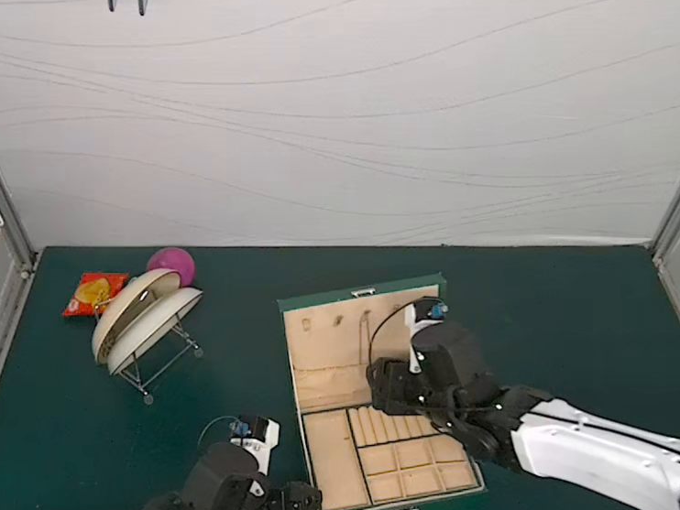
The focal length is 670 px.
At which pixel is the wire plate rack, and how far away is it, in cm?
(179, 341), 107.8 cm
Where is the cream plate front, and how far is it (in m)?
(175, 309), 0.917 m
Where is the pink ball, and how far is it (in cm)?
(176, 259), 114.5 cm
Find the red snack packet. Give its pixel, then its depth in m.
(93, 291), 1.148 m
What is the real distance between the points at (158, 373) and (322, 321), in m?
0.288
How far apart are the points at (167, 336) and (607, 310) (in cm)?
76.3
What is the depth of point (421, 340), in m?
0.728
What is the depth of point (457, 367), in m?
0.689
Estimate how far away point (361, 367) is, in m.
0.909
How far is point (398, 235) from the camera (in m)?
1.252
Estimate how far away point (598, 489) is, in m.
0.582
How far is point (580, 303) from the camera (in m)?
1.188
